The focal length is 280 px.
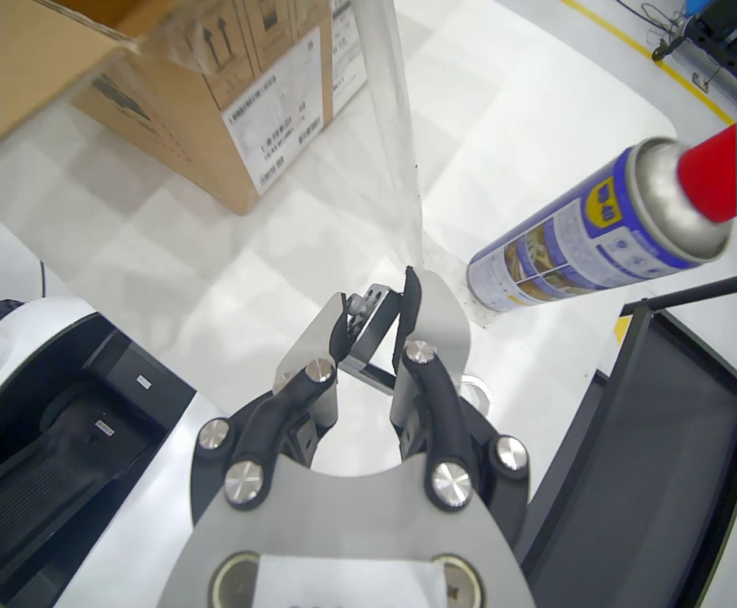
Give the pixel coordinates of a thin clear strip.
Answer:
[398,144]

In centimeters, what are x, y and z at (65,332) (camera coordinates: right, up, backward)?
(-51.4, -7.0, -44.8)

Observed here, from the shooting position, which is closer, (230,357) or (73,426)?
(230,357)

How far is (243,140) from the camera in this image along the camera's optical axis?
19.4 cm

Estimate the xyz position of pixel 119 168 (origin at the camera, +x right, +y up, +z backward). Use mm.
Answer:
(-239, 124, -260)

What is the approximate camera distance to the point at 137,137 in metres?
0.223

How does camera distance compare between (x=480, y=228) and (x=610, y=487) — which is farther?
(x=610, y=487)

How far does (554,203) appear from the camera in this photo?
16.0 cm

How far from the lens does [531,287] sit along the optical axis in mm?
189

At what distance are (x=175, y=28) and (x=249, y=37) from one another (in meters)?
0.048

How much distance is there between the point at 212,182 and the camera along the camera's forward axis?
20.6 centimetres

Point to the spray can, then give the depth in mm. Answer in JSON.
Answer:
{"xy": [587, 231], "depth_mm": 132}

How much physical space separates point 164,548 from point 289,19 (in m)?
0.662

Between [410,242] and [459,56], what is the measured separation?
256mm

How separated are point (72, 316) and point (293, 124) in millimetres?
535

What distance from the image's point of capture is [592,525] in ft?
1.203

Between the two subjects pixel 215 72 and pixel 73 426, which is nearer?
pixel 215 72

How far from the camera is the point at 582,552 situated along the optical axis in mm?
356

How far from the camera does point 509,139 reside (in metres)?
0.297
